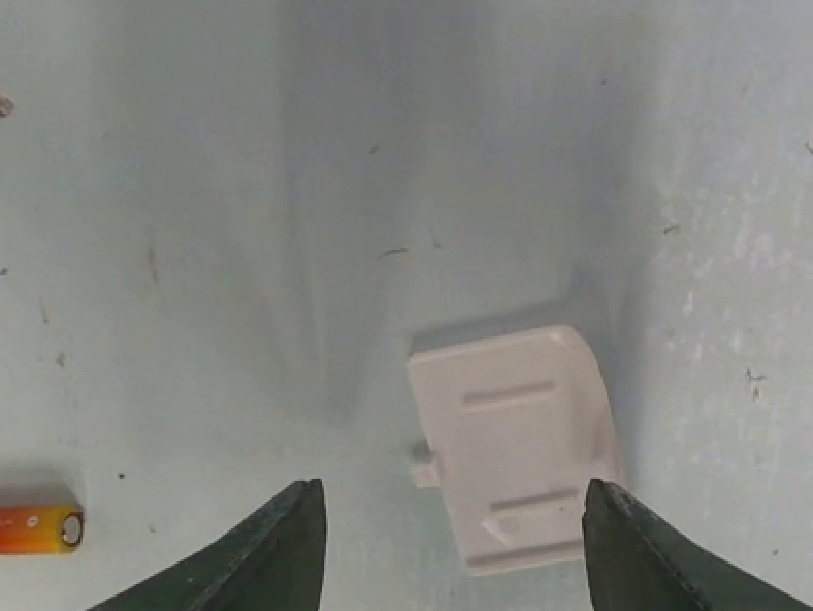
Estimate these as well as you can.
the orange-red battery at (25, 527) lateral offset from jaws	Left 88 mm.
